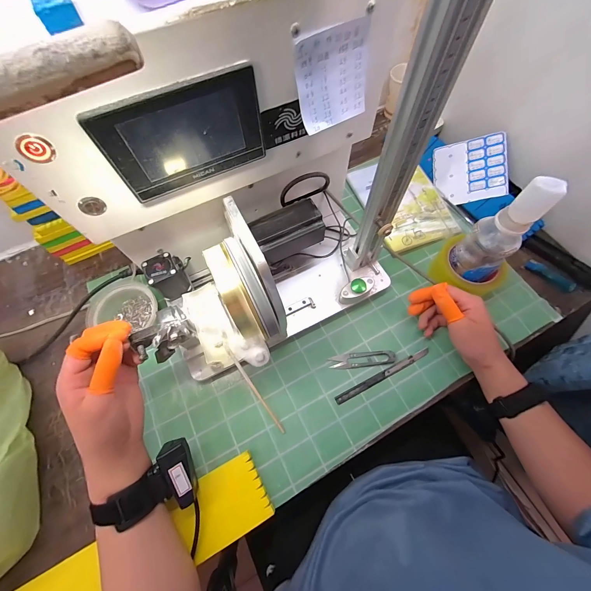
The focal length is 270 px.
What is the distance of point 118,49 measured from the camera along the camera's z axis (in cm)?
11.9

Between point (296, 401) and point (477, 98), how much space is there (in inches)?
25.85

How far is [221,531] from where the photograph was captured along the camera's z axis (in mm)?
332

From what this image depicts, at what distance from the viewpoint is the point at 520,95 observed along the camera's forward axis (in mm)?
481

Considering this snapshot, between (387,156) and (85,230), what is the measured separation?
31.1cm

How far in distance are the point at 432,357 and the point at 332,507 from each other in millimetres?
270

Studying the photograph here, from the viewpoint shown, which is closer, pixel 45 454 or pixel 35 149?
pixel 35 149

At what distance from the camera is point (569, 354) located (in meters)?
0.466

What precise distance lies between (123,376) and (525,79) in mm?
757

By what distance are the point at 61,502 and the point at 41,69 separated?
49.6cm

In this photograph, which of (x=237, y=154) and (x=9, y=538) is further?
(x=9, y=538)

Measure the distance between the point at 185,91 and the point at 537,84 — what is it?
1.891ft

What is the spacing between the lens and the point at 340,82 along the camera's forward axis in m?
0.264

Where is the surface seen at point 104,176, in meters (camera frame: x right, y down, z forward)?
(-0.165, -0.103, 0.238)

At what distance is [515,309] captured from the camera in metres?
0.449

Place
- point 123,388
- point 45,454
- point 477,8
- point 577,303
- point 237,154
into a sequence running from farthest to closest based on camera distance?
point 577,303 → point 45,454 → point 123,388 → point 237,154 → point 477,8

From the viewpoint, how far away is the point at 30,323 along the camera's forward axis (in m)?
0.471

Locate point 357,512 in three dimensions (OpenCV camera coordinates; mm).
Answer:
(86, 298, 377)

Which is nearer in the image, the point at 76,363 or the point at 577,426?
the point at 76,363

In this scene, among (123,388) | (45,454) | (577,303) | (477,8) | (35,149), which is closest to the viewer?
(477,8)

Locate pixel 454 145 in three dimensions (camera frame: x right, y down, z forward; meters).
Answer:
(0.308, -0.291, 0.532)

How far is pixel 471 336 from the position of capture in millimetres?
365

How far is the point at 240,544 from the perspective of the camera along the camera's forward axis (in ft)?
1.727
